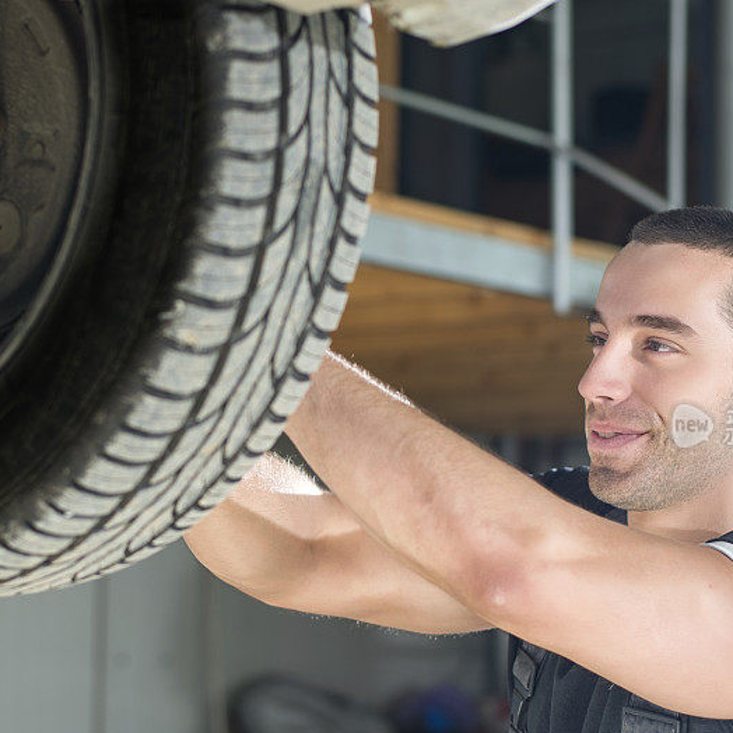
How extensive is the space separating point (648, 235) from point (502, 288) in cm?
204

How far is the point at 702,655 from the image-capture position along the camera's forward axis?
1100 millimetres

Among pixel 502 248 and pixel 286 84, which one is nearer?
pixel 286 84

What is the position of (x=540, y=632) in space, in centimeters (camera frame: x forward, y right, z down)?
(108, 13, 19)

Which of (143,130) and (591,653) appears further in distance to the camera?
(591,653)

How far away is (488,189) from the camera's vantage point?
6.51 m

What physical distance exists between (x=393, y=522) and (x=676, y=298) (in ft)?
1.17

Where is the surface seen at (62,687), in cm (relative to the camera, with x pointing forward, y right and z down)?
(531, -107, 113)

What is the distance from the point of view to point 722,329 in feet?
4.19

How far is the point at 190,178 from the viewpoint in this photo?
0.84m

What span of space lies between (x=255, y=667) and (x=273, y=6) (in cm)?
546

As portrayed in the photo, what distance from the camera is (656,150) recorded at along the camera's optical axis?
6116 mm

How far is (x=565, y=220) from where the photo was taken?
3.53 metres

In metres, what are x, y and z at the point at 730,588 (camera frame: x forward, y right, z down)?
(1.13, 0.28, 0.17)

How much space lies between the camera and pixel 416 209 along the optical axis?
3207 millimetres

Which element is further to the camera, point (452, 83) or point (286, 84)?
point (452, 83)

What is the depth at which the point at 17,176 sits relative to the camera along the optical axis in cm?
99

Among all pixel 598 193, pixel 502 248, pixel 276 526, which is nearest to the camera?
pixel 276 526

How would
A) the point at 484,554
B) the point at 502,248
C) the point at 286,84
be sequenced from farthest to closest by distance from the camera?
the point at 502,248 → the point at 484,554 → the point at 286,84

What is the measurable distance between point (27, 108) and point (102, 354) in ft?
0.69

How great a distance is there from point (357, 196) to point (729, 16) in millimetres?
3907

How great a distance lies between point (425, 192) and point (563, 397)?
1.43m

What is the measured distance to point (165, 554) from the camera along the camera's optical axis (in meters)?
5.76
